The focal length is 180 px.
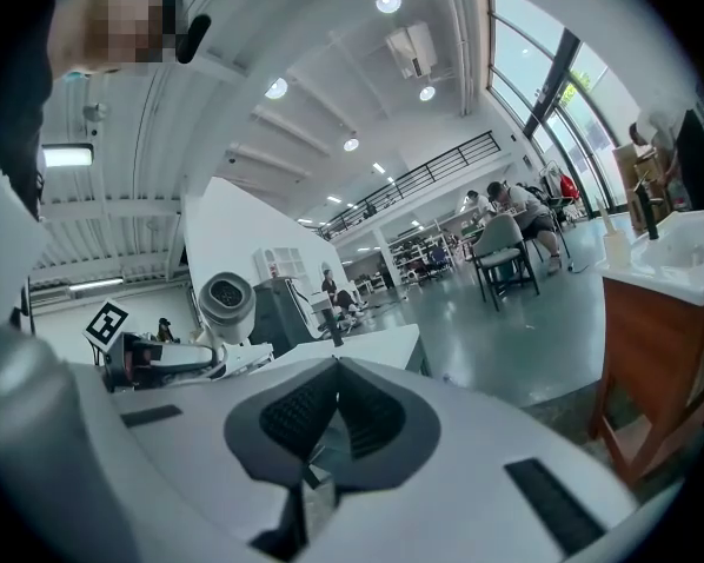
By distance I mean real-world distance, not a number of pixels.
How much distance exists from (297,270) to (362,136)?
5.897 metres

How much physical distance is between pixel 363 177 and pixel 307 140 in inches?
118.22

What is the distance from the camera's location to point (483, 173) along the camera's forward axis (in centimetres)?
428.2

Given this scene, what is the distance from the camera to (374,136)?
564.5cm

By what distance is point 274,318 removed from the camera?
5.400 feet

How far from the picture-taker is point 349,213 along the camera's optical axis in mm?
7452

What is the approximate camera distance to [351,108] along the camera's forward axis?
4397mm

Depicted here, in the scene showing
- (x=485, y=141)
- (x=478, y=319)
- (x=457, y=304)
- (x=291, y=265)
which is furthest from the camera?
(x=485, y=141)

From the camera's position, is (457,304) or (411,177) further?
(411,177)

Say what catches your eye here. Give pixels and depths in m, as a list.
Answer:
- hair dryer (226,309): 0.185 m

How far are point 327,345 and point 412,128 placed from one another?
777.6 cm

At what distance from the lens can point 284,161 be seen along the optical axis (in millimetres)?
5898

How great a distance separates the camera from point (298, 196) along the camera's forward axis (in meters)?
7.639

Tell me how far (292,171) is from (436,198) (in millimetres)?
5640

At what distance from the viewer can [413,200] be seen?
216.08 inches

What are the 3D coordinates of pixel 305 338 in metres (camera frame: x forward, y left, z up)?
(1.797, 0.486, -0.606)

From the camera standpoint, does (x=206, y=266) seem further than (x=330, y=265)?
No

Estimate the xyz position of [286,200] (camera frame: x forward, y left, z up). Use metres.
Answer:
(7.706, 3.117, 3.862)
